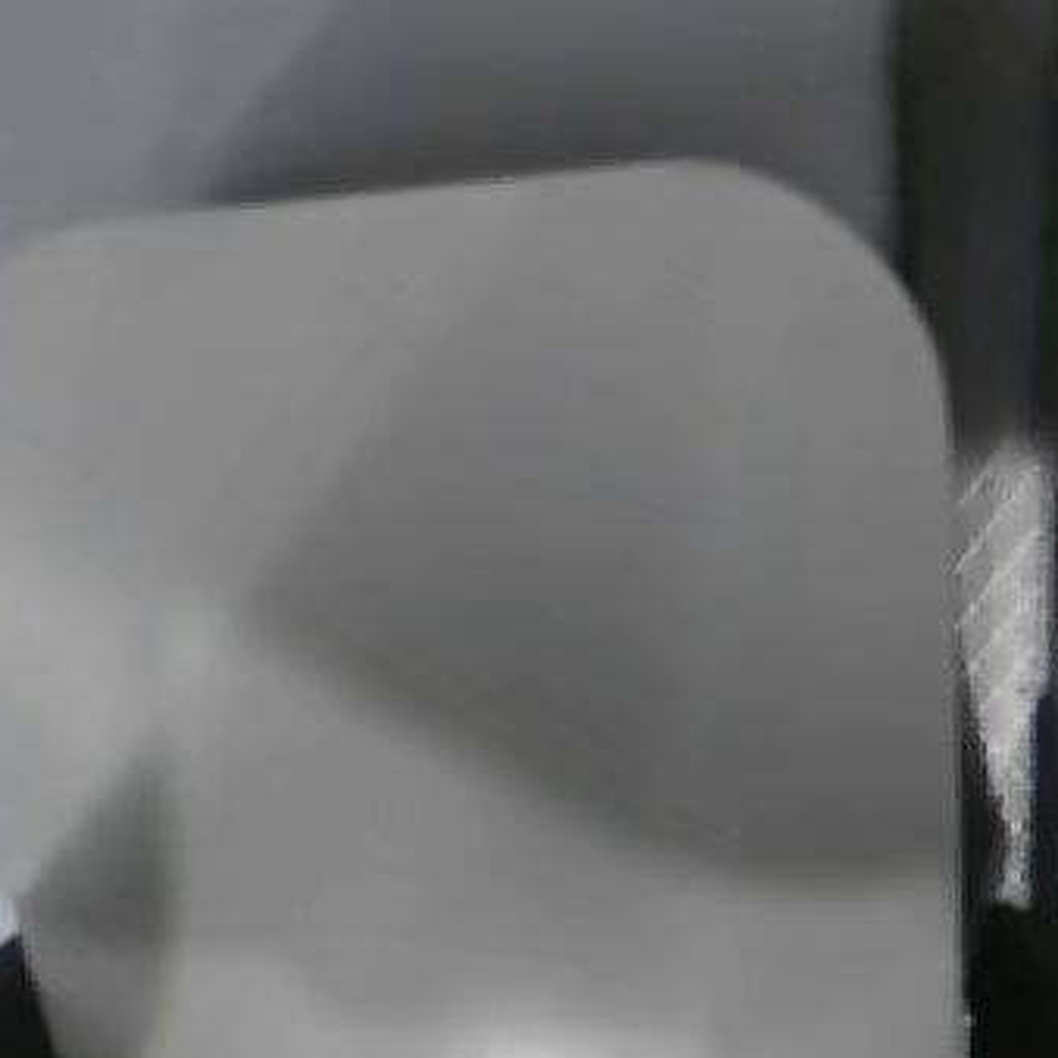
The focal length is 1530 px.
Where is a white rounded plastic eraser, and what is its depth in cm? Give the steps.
Pixel: (482, 784)
Endpoints: (10, 837), (956, 828)
Apparent span = sqrt((956 - 10)^2 + (837 - 828)^2) = 946 px
Real span ≈ 6.0 cm
Distance from the camera = focal length * real span / apparent span = 1530 * 6.0 / 946 = 9.7 cm
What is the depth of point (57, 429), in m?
0.09
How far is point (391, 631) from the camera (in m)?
0.09
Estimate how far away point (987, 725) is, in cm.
12.6
